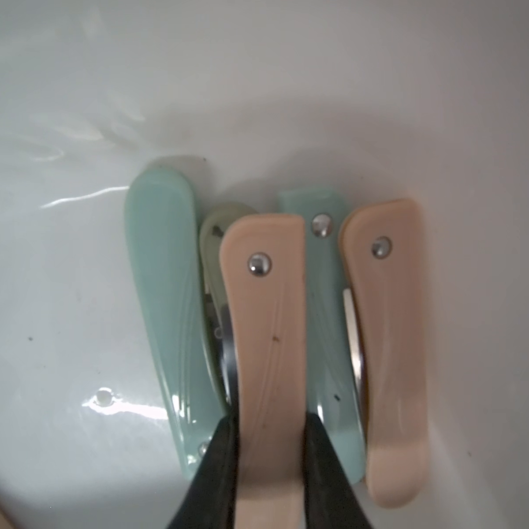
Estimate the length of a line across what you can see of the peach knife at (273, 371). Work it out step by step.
Real span ≈ 1.9 cm
Opposite edges: (236, 371), (306, 371)
Apparent span = 306 − 236 = 70 px
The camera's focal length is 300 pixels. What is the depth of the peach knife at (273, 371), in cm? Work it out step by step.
Depth = focal length × real span / apparent span = 300 × 1.9 / 70 = 8.1 cm
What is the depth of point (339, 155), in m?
0.092
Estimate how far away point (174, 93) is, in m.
0.089
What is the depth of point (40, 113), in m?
0.088
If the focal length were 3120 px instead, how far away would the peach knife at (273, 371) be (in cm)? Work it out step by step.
Depth = focal length × real span / apparent span = 3120 × 1.9 / 70 = 84.7 cm
